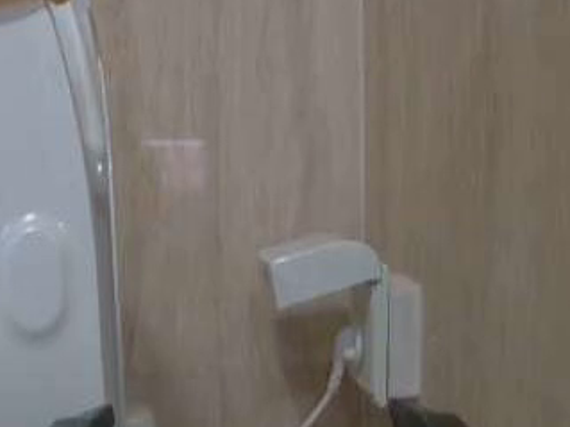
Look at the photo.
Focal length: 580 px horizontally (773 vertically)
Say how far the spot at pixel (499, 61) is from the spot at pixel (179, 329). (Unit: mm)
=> 360 millimetres
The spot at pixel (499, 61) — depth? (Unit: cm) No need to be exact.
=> 46 centimetres
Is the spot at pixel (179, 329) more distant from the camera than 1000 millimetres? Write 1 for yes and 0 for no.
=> 0
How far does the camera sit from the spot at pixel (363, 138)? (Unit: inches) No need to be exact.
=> 26 inches
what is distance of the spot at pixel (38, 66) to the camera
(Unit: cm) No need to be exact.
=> 29 centimetres
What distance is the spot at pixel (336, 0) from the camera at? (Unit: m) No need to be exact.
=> 0.68 metres
